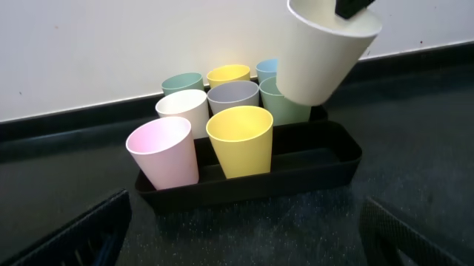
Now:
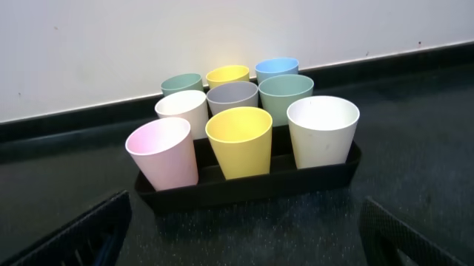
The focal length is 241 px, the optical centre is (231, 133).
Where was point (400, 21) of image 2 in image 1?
[401, 20]
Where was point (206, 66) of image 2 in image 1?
[206, 66]
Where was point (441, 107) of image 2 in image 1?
[443, 107]
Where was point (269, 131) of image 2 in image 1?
[270, 130]
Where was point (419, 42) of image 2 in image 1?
[421, 41]
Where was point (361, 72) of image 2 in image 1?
[362, 72]
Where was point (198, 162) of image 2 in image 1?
[198, 161]
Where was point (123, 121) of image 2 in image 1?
[123, 120]
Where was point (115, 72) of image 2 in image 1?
[115, 72]
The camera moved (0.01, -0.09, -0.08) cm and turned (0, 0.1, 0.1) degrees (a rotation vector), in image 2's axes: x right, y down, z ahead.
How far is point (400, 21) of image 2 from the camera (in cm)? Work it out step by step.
In image 1: (401, 20)
Lens distortion: small
Corrected for the turn = (401, 20) rotated by (0, -0.1, -0.1) degrees = (400, 20)
Shift in y = 20 - 21 = -1 px, too small to triangulate
Depth by eye ≈ 47.8 cm
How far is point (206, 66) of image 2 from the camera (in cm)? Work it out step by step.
In image 1: (206, 66)
Lens distortion: small
Corrected for the turn = (206, 66) rotated by (0, -0.1, -0.1) degrees = (205, 66)
Shift in x = 205 - 206 = -1 px, too small to triangulate
Depth by eye ≈ 50.5 cm
